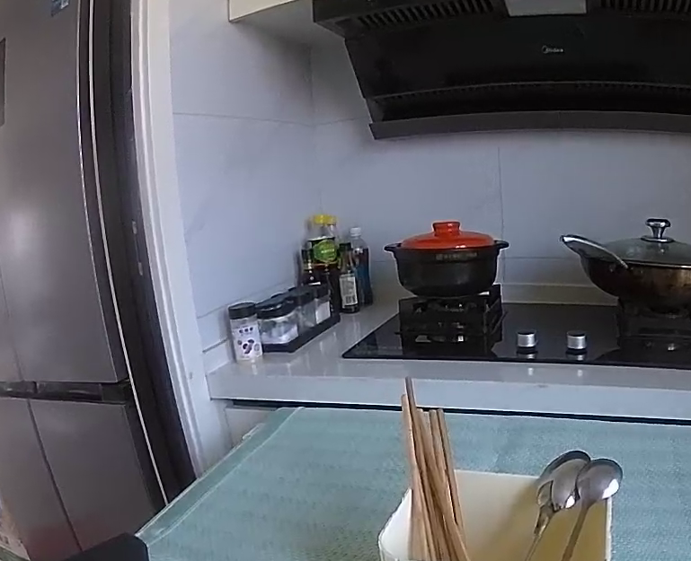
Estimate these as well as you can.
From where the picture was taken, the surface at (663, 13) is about 89.5 cm away.
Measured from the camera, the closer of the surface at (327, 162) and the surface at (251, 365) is the surface at (251, 365).
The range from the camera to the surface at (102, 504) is 119.8 cm.
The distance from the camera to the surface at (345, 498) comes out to 64.3 cm.
